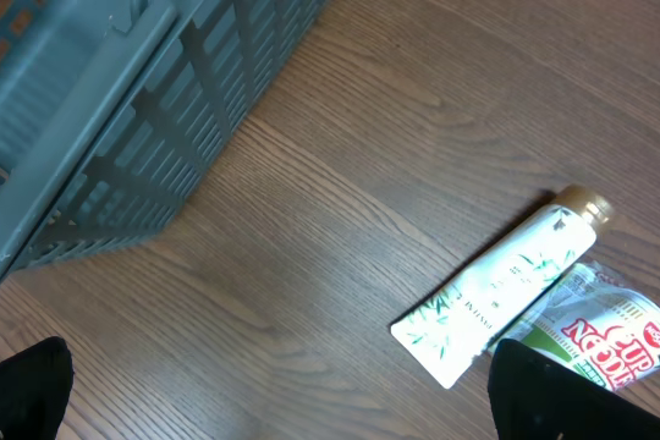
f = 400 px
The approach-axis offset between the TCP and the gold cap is 10 inches.
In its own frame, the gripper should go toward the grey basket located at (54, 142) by 3 inches to the left and 1 inch up.
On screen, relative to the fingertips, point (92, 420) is lower.
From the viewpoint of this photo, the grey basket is 5 inches away.
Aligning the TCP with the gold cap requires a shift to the right.
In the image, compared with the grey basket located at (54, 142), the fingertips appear lower.
